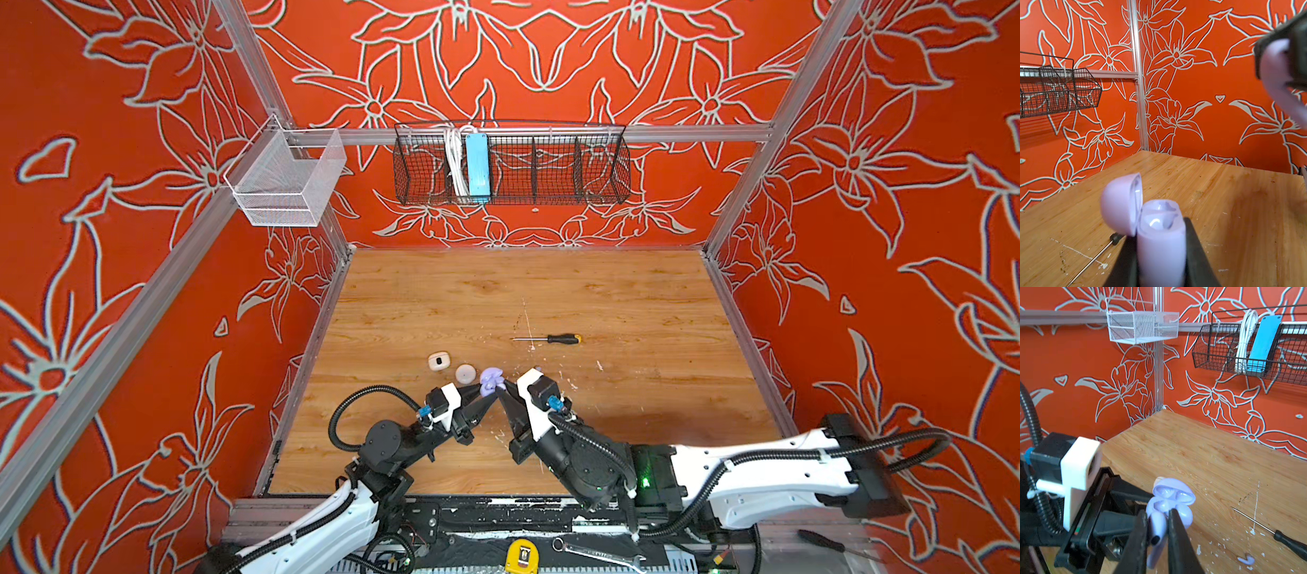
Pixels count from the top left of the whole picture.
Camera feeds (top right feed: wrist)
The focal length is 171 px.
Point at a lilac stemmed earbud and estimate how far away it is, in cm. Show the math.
Position in the image: (1281, 86)
Edge pixels: (1269, 44), (1298, 125)
Size in pixels = √((1298 - 1269)² + (125 - 44)²) = 86 px
Physical size ≈ 3.1 cm
Depth = focal length × physical size / size in pixels = 171 × 3.1 / 86 = 6.2 cm
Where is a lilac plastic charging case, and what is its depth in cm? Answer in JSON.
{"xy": [1161, 242], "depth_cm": 6.2}
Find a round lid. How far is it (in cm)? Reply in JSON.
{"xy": [1120, 202], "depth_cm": 6.9}
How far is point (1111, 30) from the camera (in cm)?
79.5
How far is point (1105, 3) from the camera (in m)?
0.759
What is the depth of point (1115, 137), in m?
0.861
